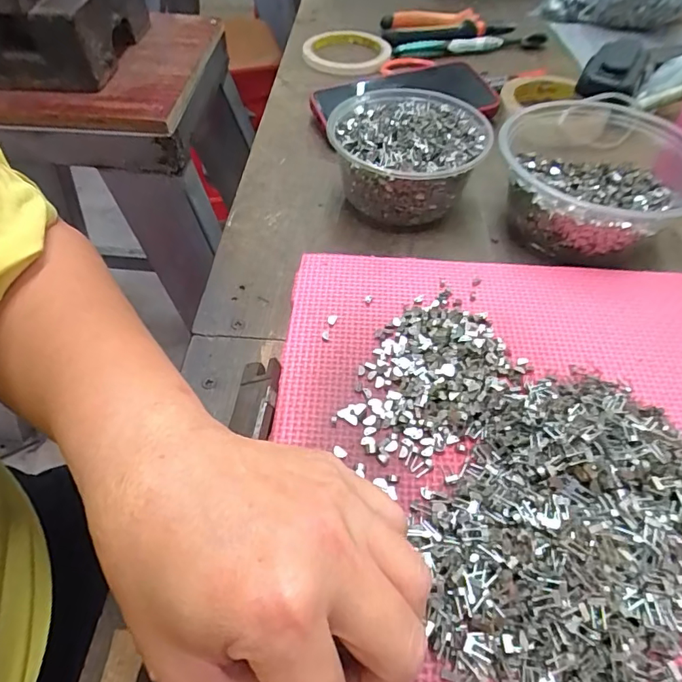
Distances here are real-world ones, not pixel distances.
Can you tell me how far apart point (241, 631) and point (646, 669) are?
0.156m

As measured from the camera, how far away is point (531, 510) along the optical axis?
8.14 inches

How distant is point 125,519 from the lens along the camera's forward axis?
0.153 meters

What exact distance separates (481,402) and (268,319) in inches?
5.53

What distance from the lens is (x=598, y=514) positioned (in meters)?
0.201

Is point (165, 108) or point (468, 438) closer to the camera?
point (468, 438)

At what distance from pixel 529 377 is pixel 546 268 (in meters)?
0.095

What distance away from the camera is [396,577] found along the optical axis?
0.161m

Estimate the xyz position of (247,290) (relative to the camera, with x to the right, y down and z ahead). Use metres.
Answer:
(-0.063, -0.034, 0.333)

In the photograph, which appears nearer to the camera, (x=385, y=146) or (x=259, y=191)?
(x=385, y=146)

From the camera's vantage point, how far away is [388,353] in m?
0.278

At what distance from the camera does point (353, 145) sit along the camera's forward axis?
0.337 metres

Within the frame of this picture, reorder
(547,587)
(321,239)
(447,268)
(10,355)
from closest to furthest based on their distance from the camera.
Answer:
(547,587) < (10,355) < (447,268) < (321,239)

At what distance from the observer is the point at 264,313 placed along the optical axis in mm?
320

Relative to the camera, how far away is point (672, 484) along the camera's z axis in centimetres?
21.4

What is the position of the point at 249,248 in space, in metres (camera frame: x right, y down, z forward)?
(-0.067, -0.068, 0.363)

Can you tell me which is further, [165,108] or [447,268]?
[165,108]

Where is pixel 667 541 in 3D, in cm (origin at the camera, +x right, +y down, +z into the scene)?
(13.1, 8.1, 19.9)

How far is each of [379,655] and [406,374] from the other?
5.69 inches

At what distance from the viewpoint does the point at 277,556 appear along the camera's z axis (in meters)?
0.139

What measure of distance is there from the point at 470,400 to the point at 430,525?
6.7cm

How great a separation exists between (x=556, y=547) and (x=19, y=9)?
0.668m

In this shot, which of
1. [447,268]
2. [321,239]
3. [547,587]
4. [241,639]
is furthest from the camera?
[321,239]
